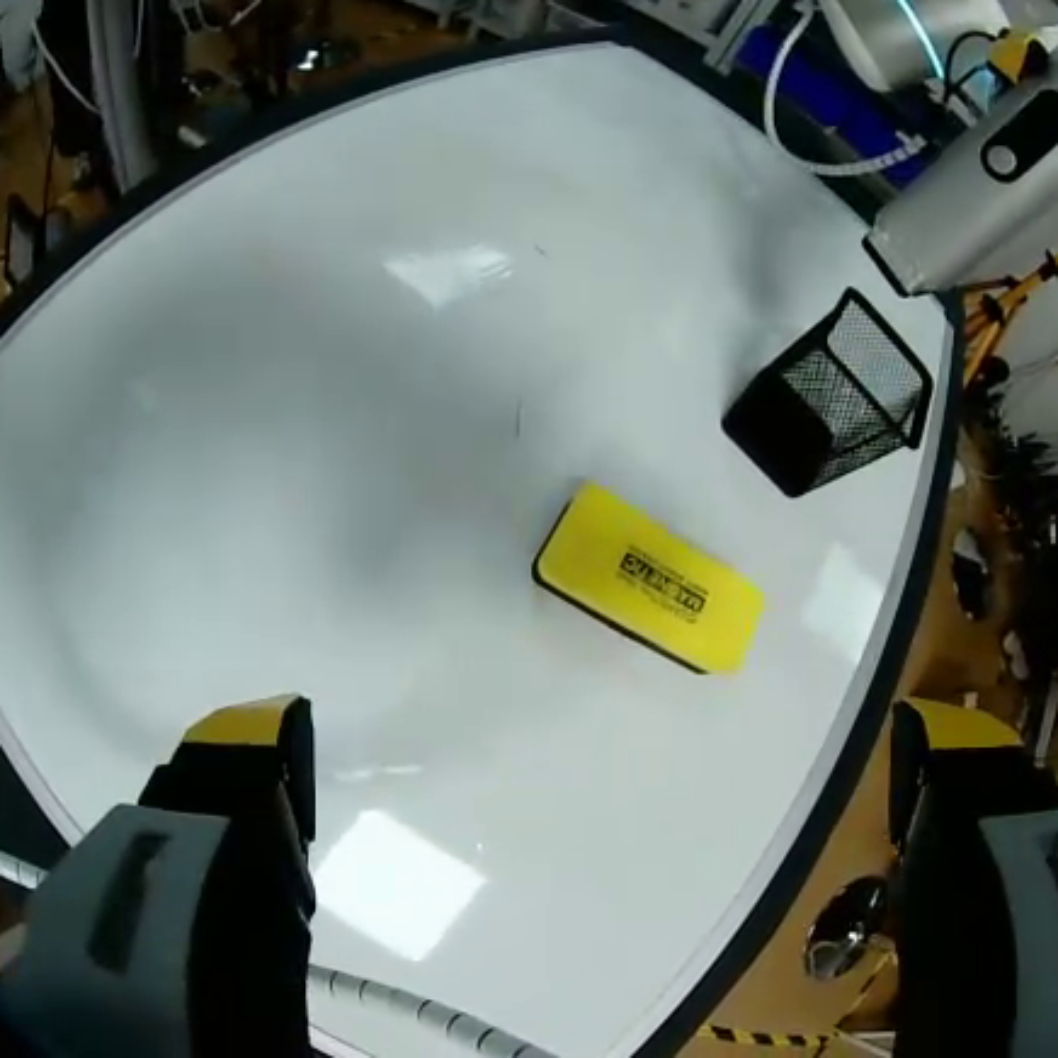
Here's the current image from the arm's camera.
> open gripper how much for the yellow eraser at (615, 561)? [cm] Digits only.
5
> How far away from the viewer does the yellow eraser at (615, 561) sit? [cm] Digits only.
22
